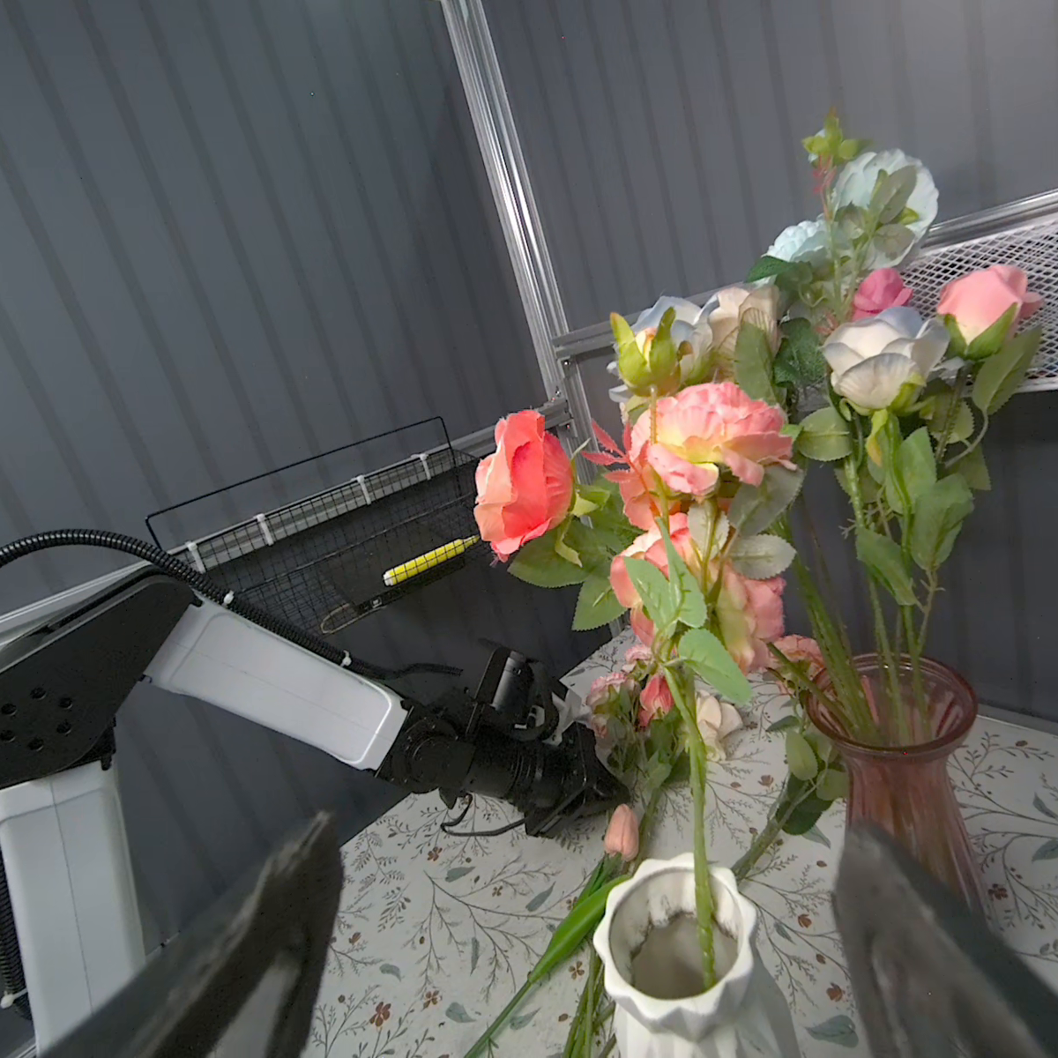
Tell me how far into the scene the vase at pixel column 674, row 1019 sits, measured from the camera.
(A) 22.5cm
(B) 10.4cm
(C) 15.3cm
A

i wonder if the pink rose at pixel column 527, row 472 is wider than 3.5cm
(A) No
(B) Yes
B

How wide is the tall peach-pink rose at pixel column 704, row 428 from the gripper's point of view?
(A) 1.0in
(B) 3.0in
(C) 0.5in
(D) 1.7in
D

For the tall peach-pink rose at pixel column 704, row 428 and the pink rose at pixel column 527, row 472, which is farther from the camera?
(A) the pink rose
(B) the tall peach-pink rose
A

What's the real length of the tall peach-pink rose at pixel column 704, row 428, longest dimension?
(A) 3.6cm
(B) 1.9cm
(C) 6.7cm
C

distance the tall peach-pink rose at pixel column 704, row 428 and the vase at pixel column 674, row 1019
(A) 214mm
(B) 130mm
A

